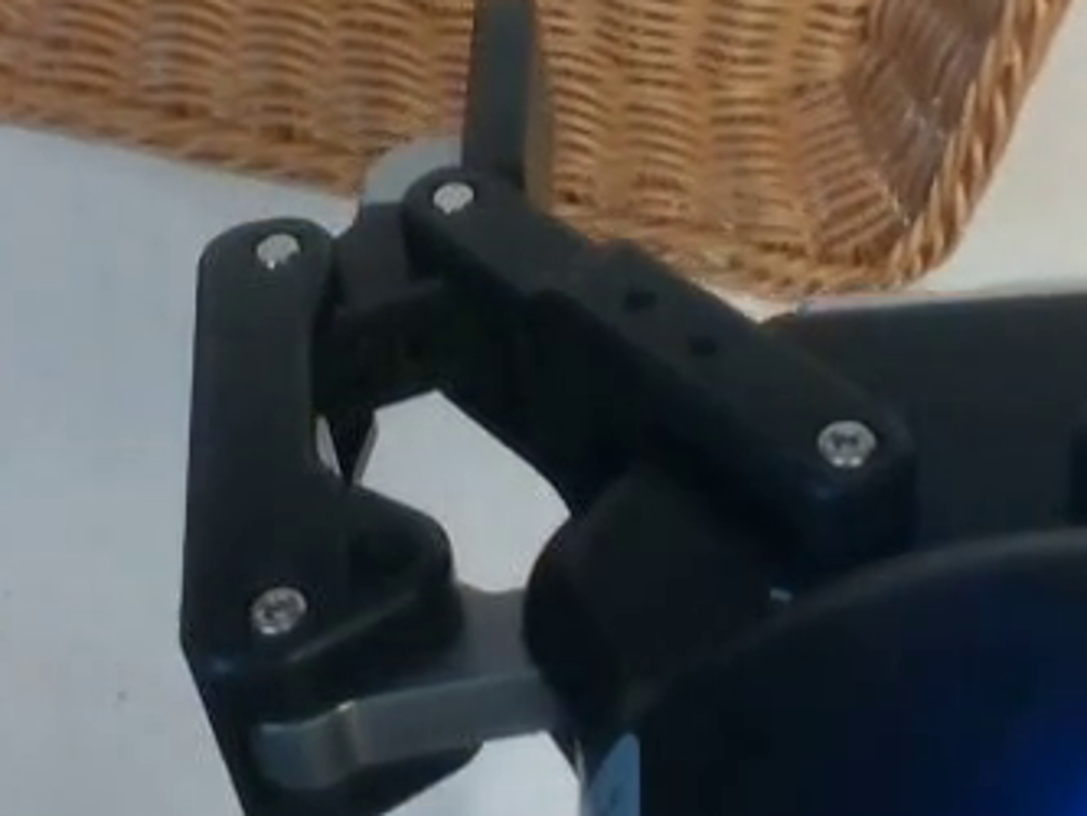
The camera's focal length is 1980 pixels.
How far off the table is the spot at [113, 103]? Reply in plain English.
It's 2.4 in up.
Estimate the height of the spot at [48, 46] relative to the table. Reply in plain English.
It's 1.9 in up.
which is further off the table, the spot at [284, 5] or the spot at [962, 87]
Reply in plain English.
The spot at [962, 87] is higher.
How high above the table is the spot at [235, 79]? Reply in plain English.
It's 1.8 in up.
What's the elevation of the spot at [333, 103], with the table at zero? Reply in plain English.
It's 1.8 in up.
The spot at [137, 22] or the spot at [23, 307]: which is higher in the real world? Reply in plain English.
It's the spot at [137, 22].
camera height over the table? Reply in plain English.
It's 18.1 in up.
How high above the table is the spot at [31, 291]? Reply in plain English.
It's 0.0 in up.
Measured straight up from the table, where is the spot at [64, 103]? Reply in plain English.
It's 2.5 in up.
